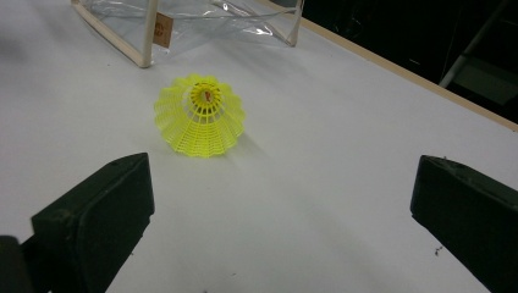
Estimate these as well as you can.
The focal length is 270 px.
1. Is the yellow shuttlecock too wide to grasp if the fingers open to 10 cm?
nope
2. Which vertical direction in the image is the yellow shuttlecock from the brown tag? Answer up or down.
down
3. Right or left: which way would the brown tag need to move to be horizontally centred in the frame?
right
